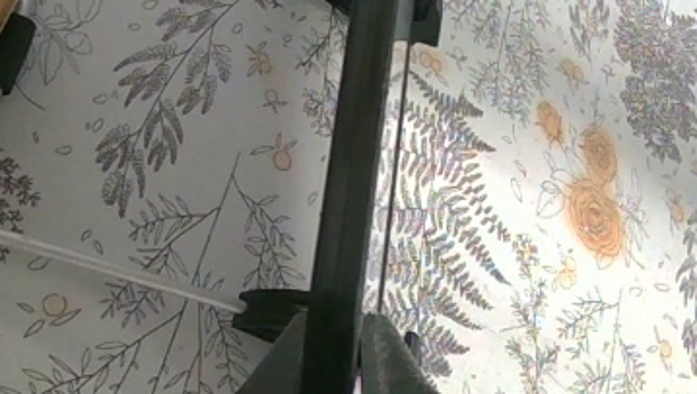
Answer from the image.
What's the distance from my viewpoint to point (74, 385)? Round it.
25 cm
From this vantage point, how far off is point (232, 140)? Round it.
32 cm
Estimate how far from the lens point (449, 328) is. Round it.
35 cm
If I'm looking through this camera, how far away is point (183, 266)? Round it.
29 cm
Depth to point (66, 4), please. Round it.
29 cm
Estimate the distance from the camera to point (160, 383). Round it.
27 cm
